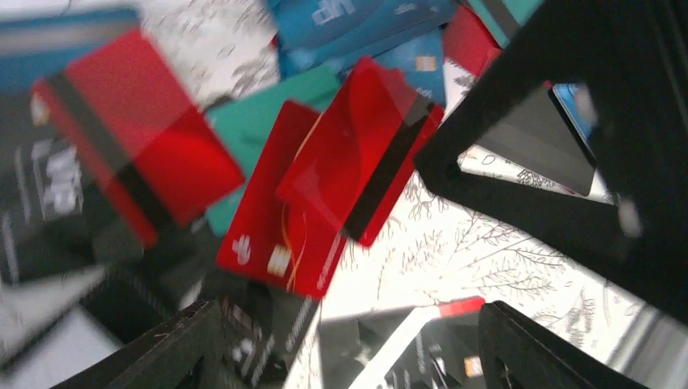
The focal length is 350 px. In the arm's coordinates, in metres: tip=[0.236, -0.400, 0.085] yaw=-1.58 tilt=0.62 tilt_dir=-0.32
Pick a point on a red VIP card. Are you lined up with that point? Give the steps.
Red VIP card: pixel (115, 103)
Spot straight below the gripper: (319, 289)
Error right in the picture ≈ -0.095 m
Error up in the picture ≈ 0.085 m
Picture right, in the arm's axes = (cos(yaw), sin(yaw)) = (cos(-1.58), sin(-1.58)) = (-0.009, -1.000)
Picture up, in the arm's axes = (-sin(yaw), cos(yaw)) = (1.000, -0.009)
Move = error right · picture right + error up · picture up = -0.095 · (-0.009, -1.000) + 0.085 · (1.000, -0.009) = (0.086, 0.094) m
Target = tip + move = (0.236, -0.400) + (0.086, 0.094) = (0.322, -0.306) m
Length of the move = √(0.086² + 0.094²) = 0.127 m
Lined up (within 0.02 m)? 0.127 ≥ 0.02, so no
